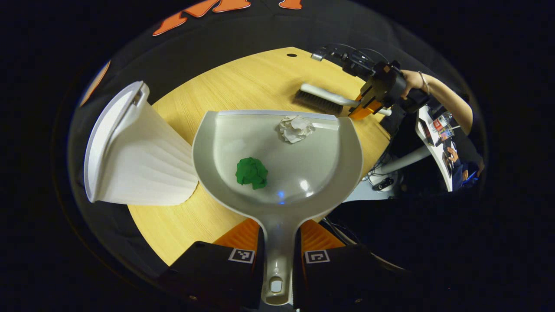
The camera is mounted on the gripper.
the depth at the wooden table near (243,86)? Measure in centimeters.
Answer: 34.4
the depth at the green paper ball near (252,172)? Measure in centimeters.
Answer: 15.1
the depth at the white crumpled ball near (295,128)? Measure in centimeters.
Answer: 16.3
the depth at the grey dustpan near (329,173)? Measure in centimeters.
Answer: 15.6
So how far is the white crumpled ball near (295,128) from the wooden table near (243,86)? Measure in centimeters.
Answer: 29.2
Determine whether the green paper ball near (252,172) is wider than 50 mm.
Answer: no
